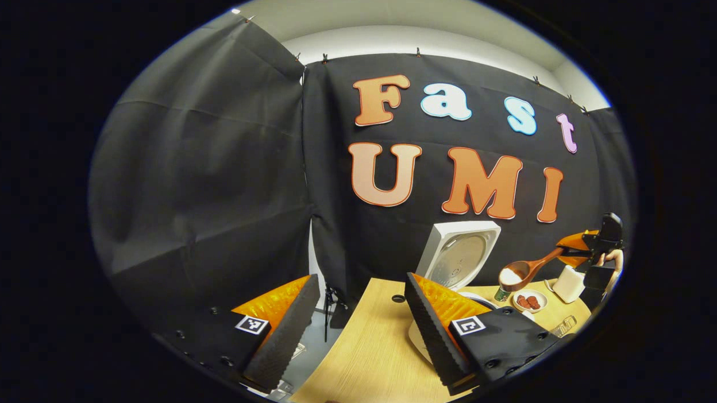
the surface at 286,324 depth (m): 0.073
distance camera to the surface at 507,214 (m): 0.614
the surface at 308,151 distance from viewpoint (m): 0.892
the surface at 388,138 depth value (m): 0.761
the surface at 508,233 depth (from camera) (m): 0.621
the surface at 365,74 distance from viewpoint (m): 0.743
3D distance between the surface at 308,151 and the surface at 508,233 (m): 1.085
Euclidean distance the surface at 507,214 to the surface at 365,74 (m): 1.038
